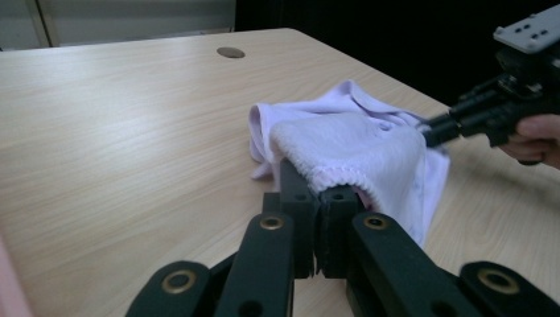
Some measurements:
- What's the depth to point (58, 75) (m)? No need to be exact. Digits only.
= 0.34
- Not the pixel distance, the real one: how far is point (237, 189) from point (193, 15) (m)? No need to be exact. Digits only.
= 1.66
- distance from point (81, 107) to point (99, 120) (m)? No need to be exact. Digits only.
= 0.03
- Estimate the distance from the camera to point (452, 182). Use m. No need to be exact. Digits only.
= 0.34
- What is the depth value of point (58, 15) (m)? No need to be exact. Digits only.
= 1.17
- Depth reading at point (99, 120) (m)? No need to be exact. Digits only.
= 0.30
